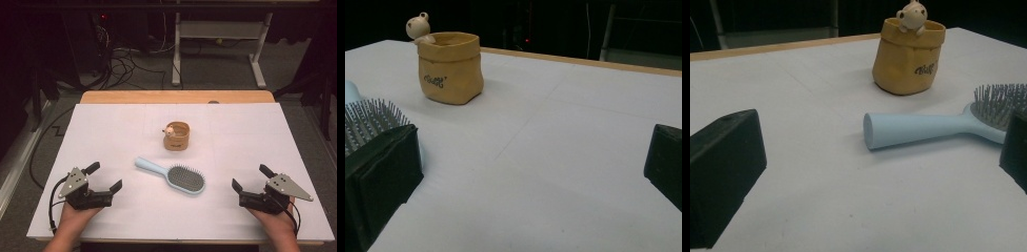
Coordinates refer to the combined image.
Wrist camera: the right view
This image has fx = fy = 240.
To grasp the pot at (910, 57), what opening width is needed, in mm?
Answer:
Approximately 74 millimeters.
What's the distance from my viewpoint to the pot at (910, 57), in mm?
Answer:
Approximately 273 millimeters.
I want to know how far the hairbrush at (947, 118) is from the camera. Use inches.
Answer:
Approximately 8.8 inches.
